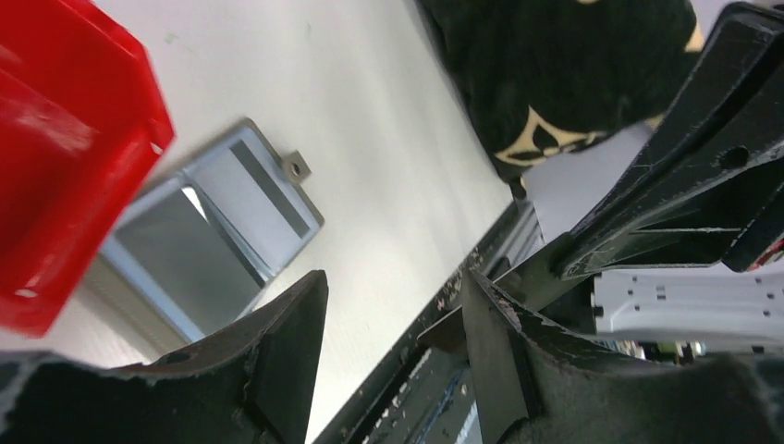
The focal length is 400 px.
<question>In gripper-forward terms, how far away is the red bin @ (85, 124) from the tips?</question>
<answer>9.6 centimeters.</answer>
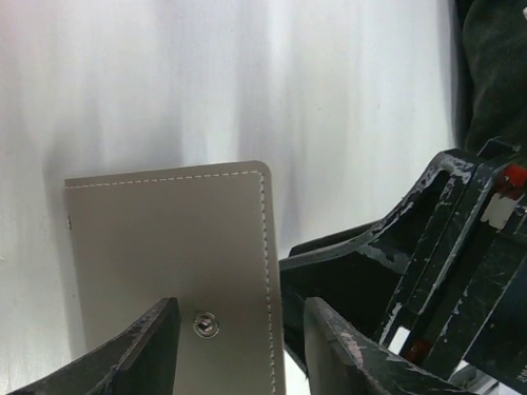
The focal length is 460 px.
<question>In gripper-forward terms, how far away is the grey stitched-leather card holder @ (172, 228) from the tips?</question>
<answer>1.7 centimeters.</answer>
